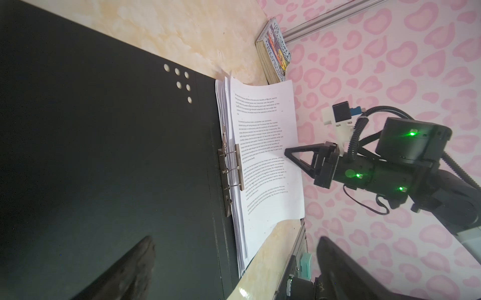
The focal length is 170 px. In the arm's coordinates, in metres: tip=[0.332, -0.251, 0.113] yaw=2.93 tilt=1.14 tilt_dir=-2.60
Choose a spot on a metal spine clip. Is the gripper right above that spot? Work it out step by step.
Metal spine clip: at (223, 152)
Going straight down, the gripper lands at: (133, 226)
Gap right in the image ≈ 0.121 m
Gap up in the image ≈ 0.080 m
Image right, in the arm's axes = (cos(yaw), sin(yaw)) = (cos(2.93), sin(2.93)) = (-0.978, 0.210)
Image up, in the arm's axes = (-sin(yaw), cos(yaw)) = (-0.210, -0.978)
Move = gap right × image right + gap up × image up = 0.121 × (-0.978, 0.210) + 0.080 × (-0.210, -0.978) = (-0.135, -0.053) m
New position = tip + move = (0.332, -0.251) + (-0.135, -0.053) = (0.197, -0.304) m
Distance to move = √((-0.135)² + (-0.053)²) = 0.145 m
Lined up (within 0.02 m)? 0.145 ≥ 0.02, so no
